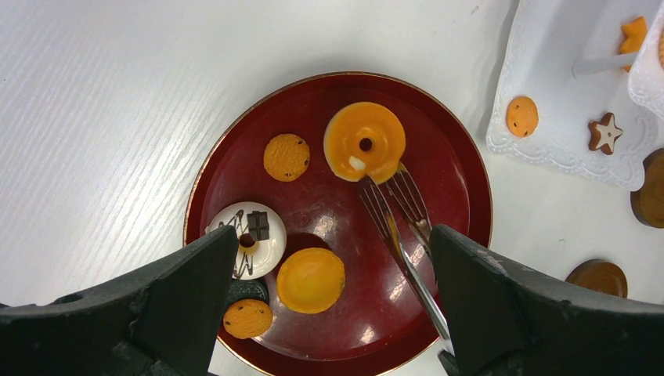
How much farther away does point (416, 82) sit than point (27, 99)? Give it in millimeters. Format: JSON -> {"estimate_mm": 85}
From where this photo was taken, how far away is point (527, 204)? Give it in millimeters. Format: JSON -> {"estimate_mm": 399}
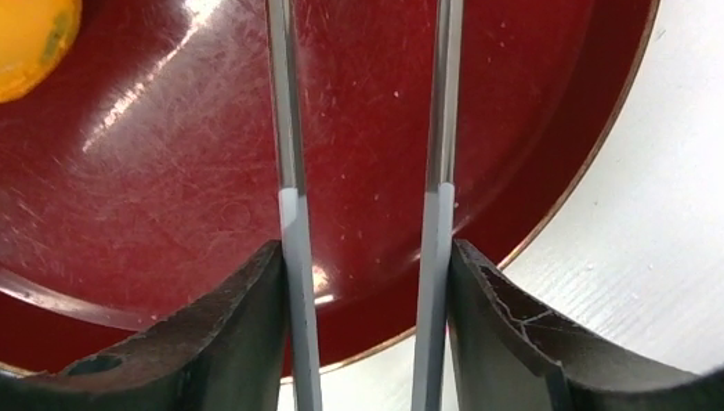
From where this photo was taken, how far away is point (123, 267)? Give it in millimeters. Format: JSON -> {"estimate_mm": 214}
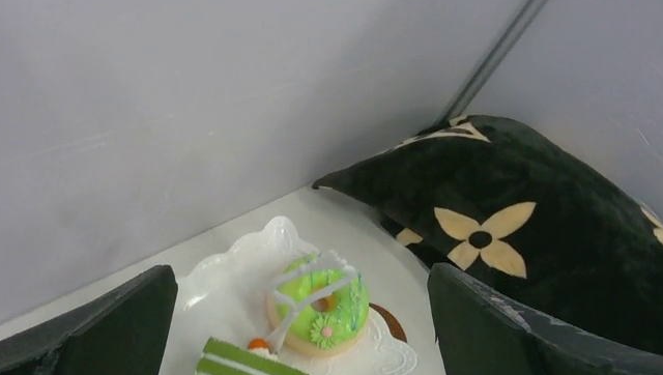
From where this photo was taken, how far away is point (190, 313)? Give it in millimeters. Format: JSON -> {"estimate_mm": 264}
